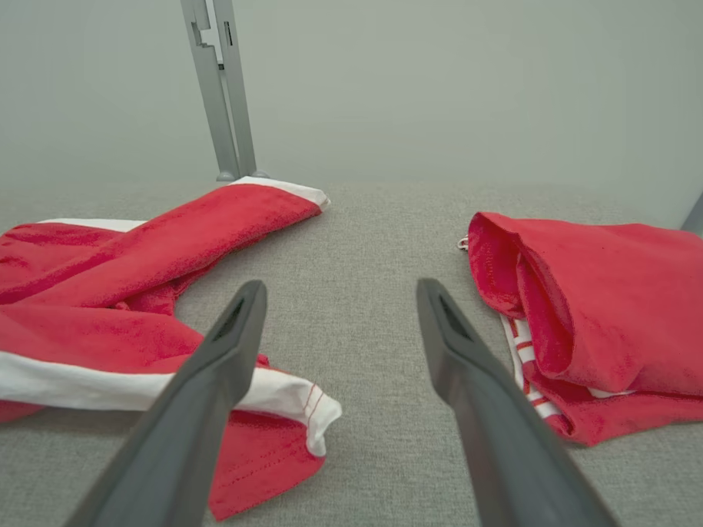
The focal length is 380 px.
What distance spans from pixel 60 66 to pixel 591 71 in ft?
3.045

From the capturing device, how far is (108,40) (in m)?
0.609

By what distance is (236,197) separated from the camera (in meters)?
0.308

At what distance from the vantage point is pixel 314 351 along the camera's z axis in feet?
0.794

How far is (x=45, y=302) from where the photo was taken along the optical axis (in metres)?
0.216

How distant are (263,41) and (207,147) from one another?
0.226 m

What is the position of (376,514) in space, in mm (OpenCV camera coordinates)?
(11, 117, 178)

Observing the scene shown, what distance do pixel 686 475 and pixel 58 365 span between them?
31.2cm

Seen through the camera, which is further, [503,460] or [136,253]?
[136,253]

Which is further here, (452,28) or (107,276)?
(452,28)

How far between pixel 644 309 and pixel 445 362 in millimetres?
213

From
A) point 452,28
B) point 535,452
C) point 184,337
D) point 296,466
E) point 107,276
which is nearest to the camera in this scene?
point 535,452

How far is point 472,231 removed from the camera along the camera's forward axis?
298mm

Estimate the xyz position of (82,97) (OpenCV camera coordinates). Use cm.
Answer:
(-50.3, -31.1, 66.7)

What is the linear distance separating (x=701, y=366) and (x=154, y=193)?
48.4 cm

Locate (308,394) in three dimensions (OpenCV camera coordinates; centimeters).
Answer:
(-1.9, 5.8, 16.7)

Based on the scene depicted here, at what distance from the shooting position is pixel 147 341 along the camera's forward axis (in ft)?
0.653

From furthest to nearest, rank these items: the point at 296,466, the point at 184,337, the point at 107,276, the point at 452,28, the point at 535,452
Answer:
the point at 452,28 → the point at 107,276 → the point at 184,337 → the point at 296,466 → the point at 535,452

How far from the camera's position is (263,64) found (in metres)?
0.640

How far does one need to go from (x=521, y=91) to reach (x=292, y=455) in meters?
0.709

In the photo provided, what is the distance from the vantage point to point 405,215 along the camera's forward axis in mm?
381

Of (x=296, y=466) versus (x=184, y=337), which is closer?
(x=296, y=466)

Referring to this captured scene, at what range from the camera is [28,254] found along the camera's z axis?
261 millimetres
